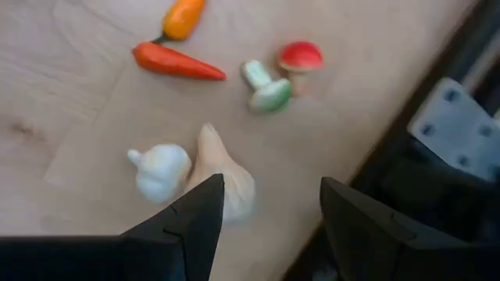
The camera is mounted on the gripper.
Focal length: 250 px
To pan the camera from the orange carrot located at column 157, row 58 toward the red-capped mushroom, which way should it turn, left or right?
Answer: right
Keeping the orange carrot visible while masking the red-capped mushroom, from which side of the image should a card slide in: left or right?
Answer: right
